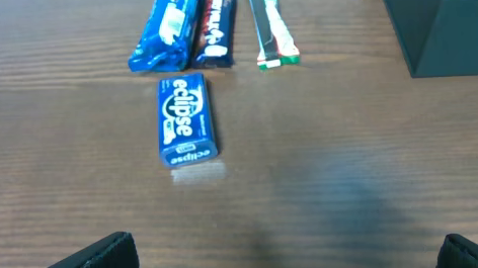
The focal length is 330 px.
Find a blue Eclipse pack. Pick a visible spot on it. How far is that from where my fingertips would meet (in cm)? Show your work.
Where the fingertips would meet: at (280, 251), depth ≈ 9.5 cm
Blue Eclipse pack: at (185, 130), depth ≈ 23.8 cm
Ahead = object depth - fingertip depth = 23.8 - 9.5 = 14.3 cm
Right of the fingertips ≈ -7.0 cm
Down from the fingertips ≈ -3.7 cm
Total distance = sqrt(ahead^2 + right^2 + down^2) = sqrt(14.3^2 + (-7.0)^2 + (-3.7)^2) = 16.3 cm
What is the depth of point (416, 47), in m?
0.281
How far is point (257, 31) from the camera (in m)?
0.326
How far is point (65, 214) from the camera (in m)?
0.229
